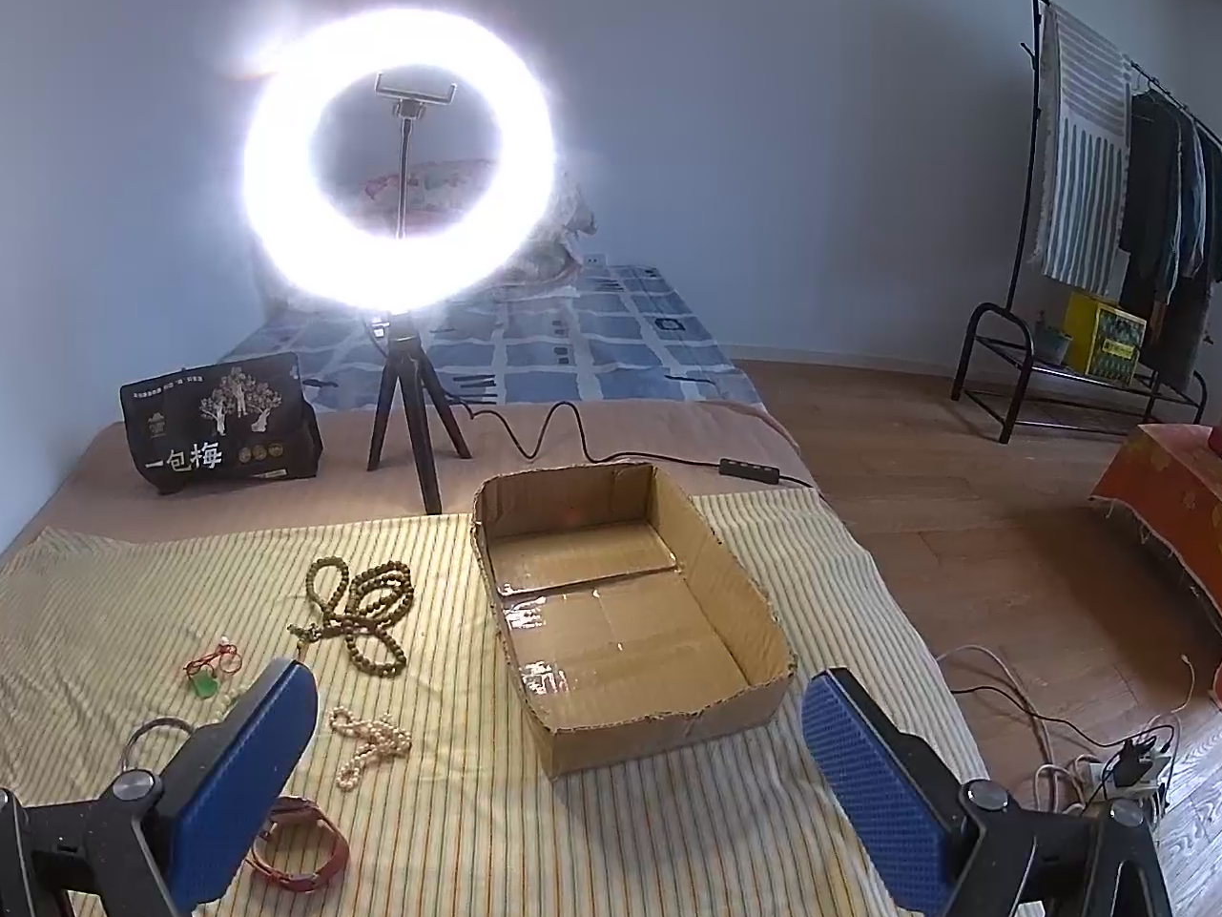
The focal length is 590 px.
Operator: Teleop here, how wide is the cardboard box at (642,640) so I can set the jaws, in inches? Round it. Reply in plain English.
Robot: Side to side, the width of the cardboard box at (642,640) is about 7 inches.
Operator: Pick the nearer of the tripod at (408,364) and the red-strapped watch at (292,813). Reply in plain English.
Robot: For the tripod at (408,364) versus the red-strapped watch at (292,813), closer to the camera is the red-strapped watch.
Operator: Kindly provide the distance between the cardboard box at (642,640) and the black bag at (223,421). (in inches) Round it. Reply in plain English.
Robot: The cardboard box at (642,640) and the black bag at (223,421) sit about 20 inches from each other.
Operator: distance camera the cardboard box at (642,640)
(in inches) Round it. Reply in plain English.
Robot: The cardboard box at (642,640) sits 17 inches from the camera.
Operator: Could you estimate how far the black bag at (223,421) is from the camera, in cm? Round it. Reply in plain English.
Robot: The black bag at (223,421) appears at a camera distance of 58 centimetres.
